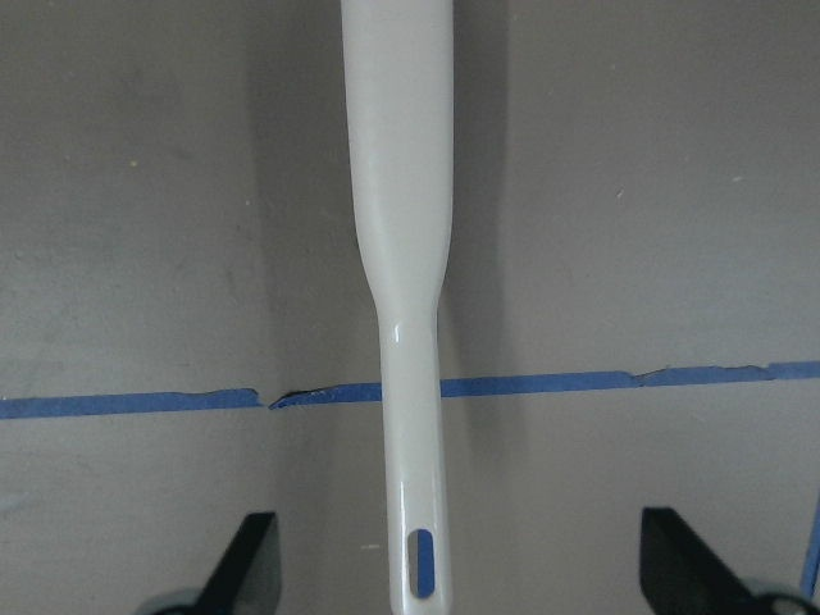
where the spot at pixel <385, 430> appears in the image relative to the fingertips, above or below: above
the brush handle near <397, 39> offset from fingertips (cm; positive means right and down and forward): (-2, -15, 7)
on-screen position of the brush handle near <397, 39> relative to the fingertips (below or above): above
